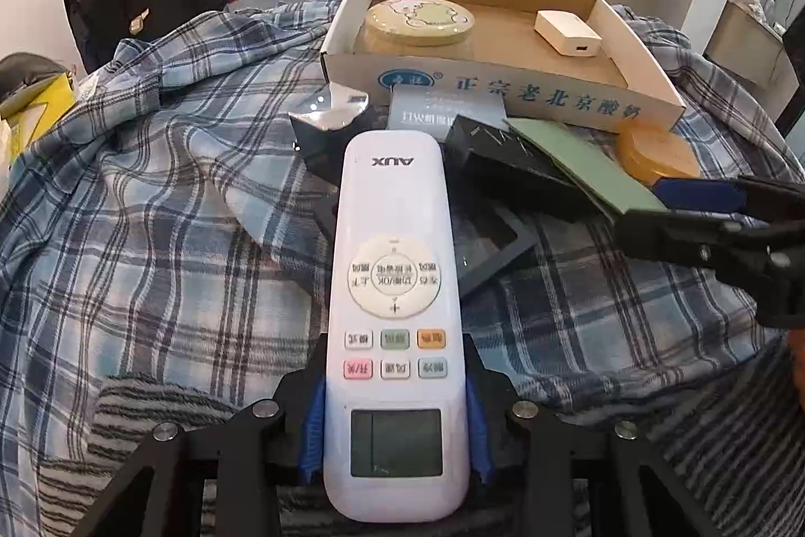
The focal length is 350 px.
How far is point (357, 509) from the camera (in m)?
0.073
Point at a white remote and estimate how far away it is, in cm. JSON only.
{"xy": [397, 421], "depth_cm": 8.5}
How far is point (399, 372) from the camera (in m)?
0.093
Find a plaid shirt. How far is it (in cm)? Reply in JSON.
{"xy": [152, 240], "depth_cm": 15.6}
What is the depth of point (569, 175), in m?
0.137
